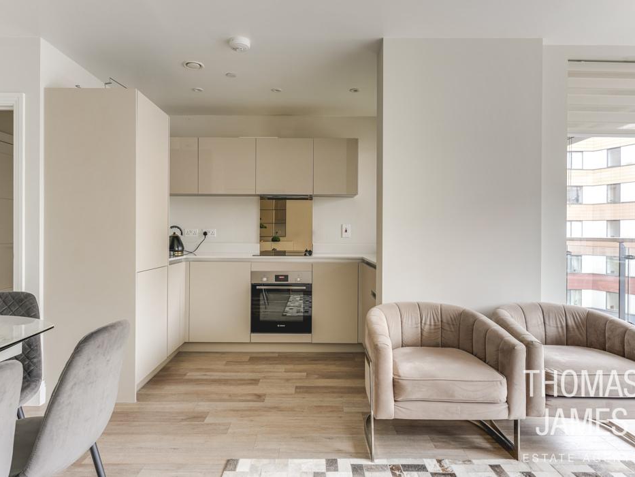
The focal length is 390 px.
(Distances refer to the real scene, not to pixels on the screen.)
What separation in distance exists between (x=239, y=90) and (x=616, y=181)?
10.9ft

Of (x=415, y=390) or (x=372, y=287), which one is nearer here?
(x=415, y=390)

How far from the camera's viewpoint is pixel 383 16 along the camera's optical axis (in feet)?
7.99

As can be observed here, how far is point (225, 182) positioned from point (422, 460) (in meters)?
3.13

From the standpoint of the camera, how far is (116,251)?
2.67 meters

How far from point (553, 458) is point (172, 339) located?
2884 millimetres

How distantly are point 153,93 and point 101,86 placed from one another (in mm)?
453

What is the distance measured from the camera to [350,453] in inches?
80.7

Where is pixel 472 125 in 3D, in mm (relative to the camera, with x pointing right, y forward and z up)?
(1079, 2708, 784)

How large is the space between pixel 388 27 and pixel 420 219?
4.23 ft

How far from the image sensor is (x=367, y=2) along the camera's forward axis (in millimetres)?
2286

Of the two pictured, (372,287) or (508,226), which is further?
(372,287)

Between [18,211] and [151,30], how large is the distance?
5.00 feet

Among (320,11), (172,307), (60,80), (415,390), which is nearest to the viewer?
(415,390)

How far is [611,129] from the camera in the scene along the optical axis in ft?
10.1

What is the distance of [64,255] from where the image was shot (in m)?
2.66

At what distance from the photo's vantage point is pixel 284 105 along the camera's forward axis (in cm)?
408

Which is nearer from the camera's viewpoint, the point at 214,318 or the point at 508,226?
the point at 508,226

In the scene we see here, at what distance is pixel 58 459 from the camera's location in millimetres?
1190

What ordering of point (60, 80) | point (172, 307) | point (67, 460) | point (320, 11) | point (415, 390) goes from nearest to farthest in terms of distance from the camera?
point (67, 460) < point (415, 390) < point (320, 11) < point (60, 80) < point (172, 307)

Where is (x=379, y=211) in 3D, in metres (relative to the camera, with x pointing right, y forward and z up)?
(0.44, 2.77, 0.19)

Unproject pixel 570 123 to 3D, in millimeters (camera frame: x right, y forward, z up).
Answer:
(1970, 3037, 893)

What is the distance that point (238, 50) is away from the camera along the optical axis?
9.13ft
